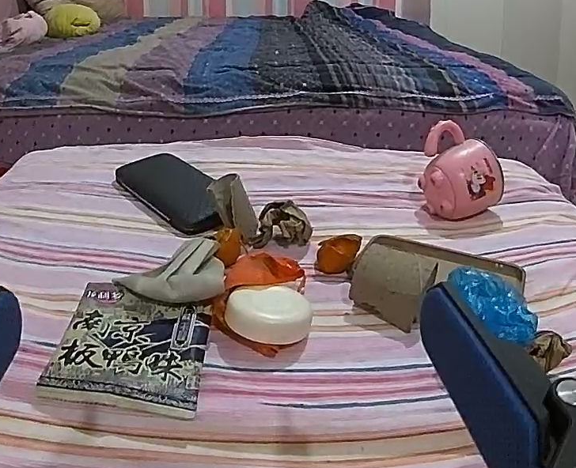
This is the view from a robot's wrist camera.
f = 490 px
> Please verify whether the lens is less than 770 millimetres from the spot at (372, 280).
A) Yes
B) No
A
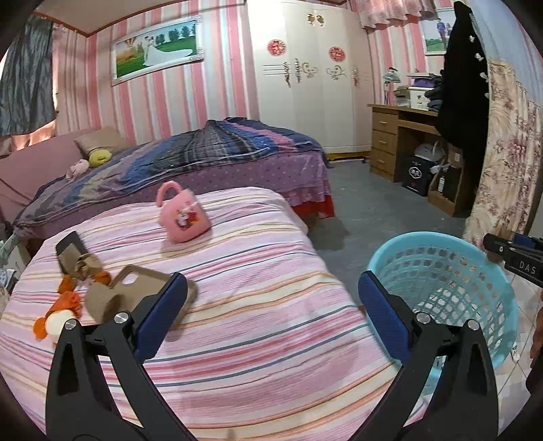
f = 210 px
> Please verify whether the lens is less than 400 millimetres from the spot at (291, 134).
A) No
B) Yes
A
